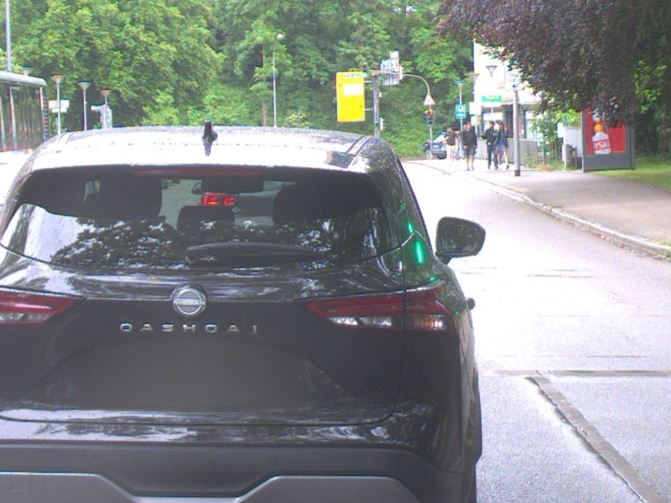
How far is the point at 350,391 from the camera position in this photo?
7499 millimetres

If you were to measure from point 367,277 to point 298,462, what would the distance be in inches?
22.9

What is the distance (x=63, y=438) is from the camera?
744 cm

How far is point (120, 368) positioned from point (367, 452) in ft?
2.56

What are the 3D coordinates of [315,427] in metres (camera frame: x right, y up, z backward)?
(-0.06, -0.52, -7.44)

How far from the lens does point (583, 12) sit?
2104 inches

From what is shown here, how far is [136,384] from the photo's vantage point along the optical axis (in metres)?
7.47

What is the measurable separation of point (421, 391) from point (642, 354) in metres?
11.2

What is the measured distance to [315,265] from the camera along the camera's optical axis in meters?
7.48

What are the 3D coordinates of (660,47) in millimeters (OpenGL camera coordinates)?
(8674, 5423, -66617)

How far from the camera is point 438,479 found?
24.5ft

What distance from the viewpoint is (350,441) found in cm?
747

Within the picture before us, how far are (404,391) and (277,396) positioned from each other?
1.24ft

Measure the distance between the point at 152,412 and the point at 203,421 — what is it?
193 mm

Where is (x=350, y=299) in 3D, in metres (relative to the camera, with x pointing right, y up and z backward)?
(0.05, -0.14, -7.49)

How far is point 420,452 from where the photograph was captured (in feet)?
24.6

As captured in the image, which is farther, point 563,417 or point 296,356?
point 563,417

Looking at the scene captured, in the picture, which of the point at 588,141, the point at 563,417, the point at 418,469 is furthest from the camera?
the point at 588,141

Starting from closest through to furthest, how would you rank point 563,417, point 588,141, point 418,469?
point 418,469, point 563,417, point 588,141

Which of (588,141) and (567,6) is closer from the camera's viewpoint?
(567,6)

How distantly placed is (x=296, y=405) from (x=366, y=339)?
11.5 inches

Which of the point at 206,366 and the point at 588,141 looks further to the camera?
the point at 588,141

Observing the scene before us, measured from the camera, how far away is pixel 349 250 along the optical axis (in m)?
7.54
